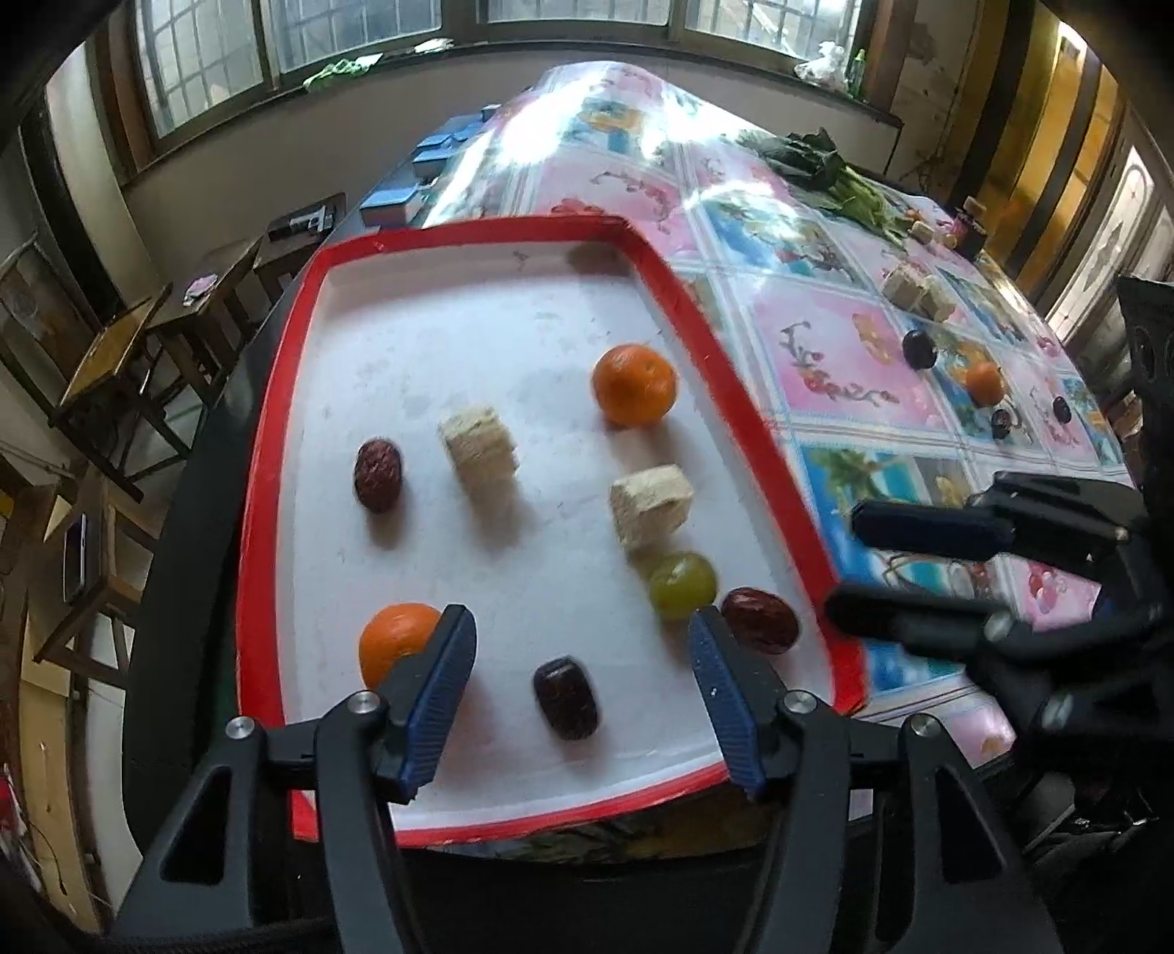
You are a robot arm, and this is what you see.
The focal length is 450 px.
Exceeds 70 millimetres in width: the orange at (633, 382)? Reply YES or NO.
NO.
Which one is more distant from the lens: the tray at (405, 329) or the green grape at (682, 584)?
The tray.
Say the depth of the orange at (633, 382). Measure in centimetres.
About 17.9 centimetres.
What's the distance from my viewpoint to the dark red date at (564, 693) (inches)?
About 5.1 inches.
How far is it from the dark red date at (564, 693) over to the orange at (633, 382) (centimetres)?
About 12.0 centimetres.
